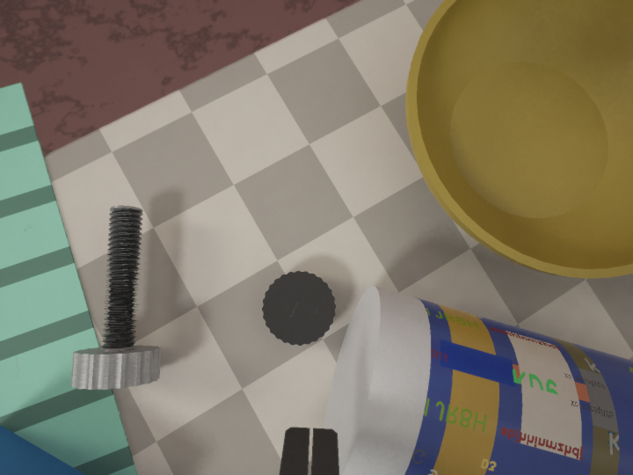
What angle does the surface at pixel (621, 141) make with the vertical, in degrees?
59
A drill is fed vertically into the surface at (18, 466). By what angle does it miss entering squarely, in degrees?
90
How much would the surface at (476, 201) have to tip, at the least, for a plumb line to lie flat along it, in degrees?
57
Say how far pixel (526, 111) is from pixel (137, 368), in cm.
18.9
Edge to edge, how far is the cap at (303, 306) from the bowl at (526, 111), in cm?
5.2
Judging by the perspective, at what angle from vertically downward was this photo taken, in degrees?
10
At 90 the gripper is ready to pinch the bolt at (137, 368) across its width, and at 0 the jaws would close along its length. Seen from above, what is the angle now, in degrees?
87
